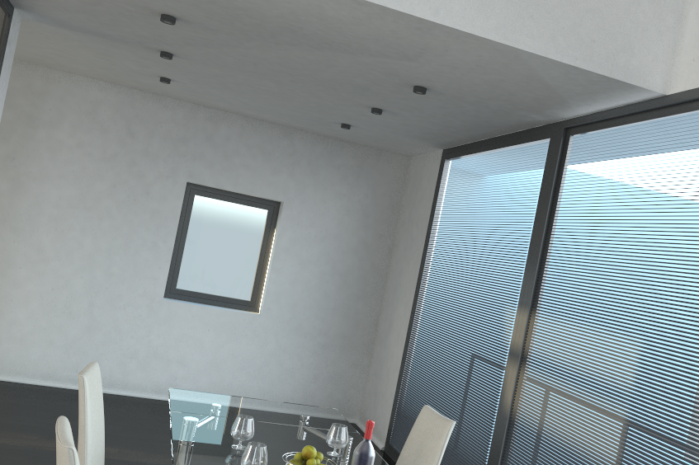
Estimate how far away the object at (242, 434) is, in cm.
307.5
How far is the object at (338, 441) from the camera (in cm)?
325.4
